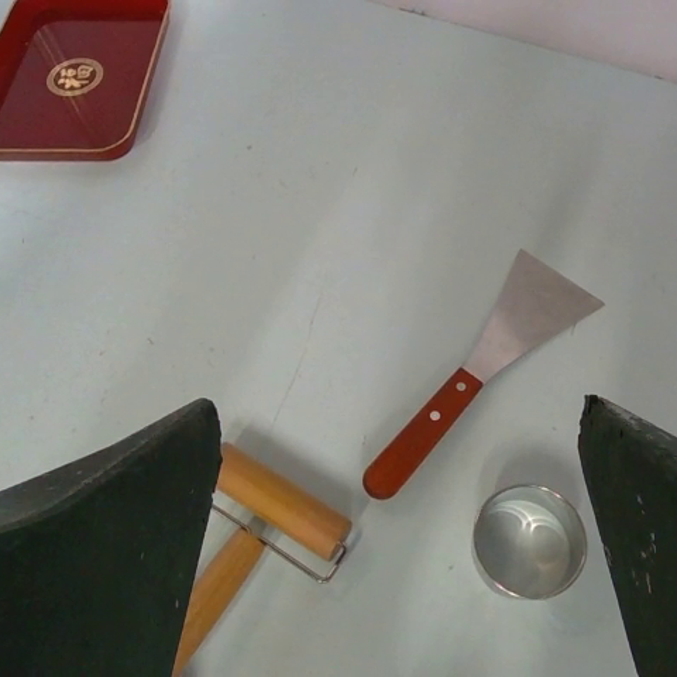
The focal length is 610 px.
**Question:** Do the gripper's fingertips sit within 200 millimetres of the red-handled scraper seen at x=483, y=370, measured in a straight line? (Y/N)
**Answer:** N.

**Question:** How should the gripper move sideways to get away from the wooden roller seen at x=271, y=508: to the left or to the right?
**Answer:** Right.

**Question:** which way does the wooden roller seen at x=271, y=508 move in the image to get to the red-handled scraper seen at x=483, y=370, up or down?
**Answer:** Up.

